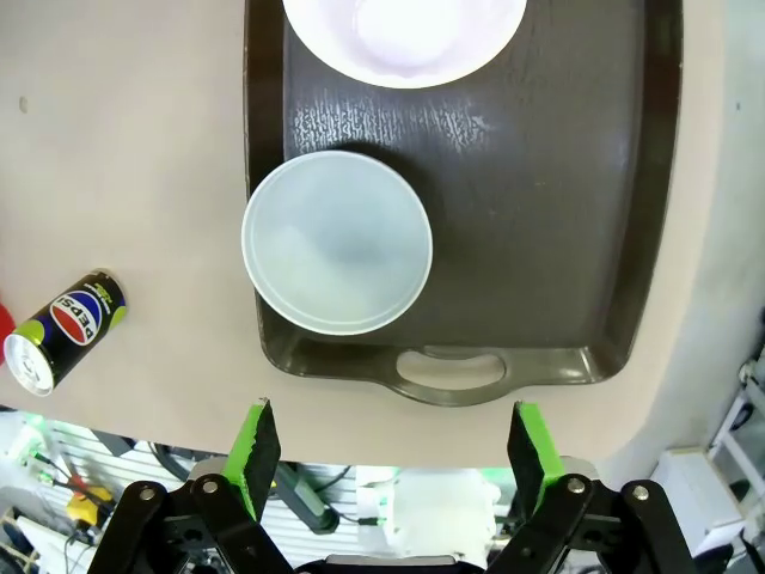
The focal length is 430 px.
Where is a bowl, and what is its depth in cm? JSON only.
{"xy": [337, 243], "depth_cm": 29.8}
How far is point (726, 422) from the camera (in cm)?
158.7
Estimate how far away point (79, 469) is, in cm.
64.7
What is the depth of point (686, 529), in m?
1.346
